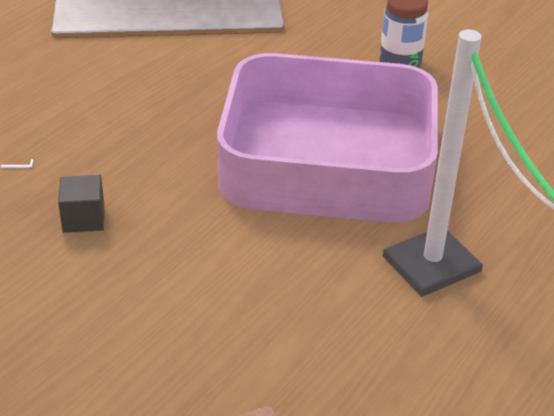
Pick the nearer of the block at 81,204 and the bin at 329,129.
the block
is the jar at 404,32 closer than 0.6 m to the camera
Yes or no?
no
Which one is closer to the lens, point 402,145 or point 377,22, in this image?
point 402,145
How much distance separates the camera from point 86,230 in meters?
1.18 m
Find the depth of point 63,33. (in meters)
1.50 m
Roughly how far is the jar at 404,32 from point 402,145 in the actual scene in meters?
0.18 m
